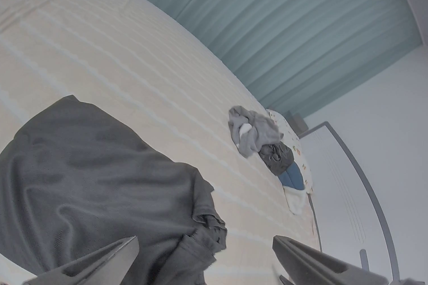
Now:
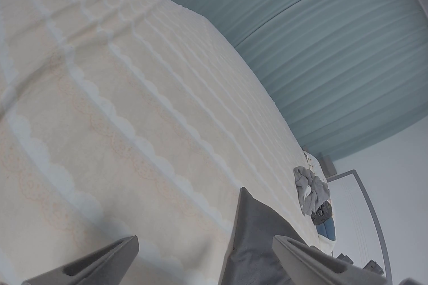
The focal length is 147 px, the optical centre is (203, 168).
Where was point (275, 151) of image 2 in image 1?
[186, 85]
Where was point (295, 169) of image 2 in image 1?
[231, 110]
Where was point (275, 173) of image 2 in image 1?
[170, 98]
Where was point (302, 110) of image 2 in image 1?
[259, 68]
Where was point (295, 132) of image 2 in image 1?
[257, 92]
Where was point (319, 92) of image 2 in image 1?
[274, 46]
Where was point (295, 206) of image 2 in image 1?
[217, 140]
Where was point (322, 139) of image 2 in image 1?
[288, 96]
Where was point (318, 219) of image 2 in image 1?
[277, 166]
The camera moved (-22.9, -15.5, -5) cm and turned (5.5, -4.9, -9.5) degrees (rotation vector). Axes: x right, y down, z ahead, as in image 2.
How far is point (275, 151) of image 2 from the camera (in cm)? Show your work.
Match in image 1: (186, 85)
Lens distortion: too large to triangulate
Depth: about 47.9 cm
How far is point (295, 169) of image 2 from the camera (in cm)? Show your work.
Match in image 1: (231, 110)
Lens distortion: too large to triangulate
Depth: about 59.7 cm
